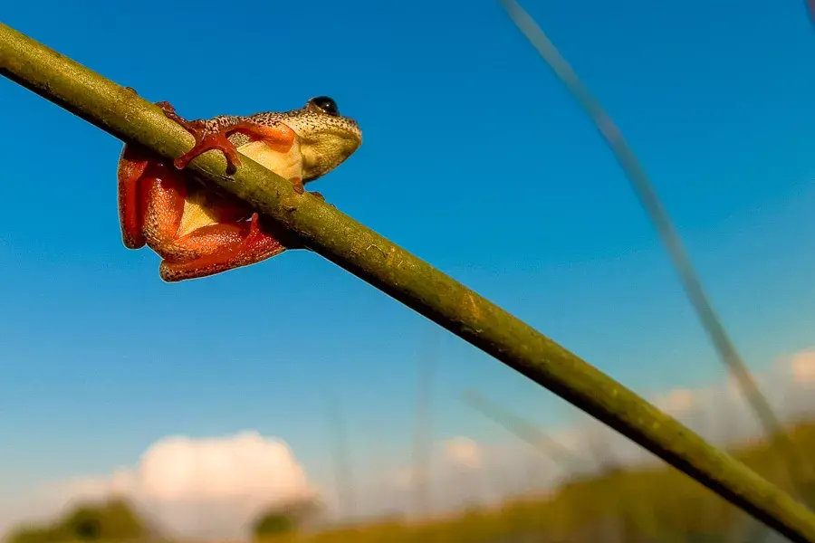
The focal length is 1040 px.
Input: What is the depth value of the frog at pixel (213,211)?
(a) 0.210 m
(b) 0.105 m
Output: (b) 0.105 m
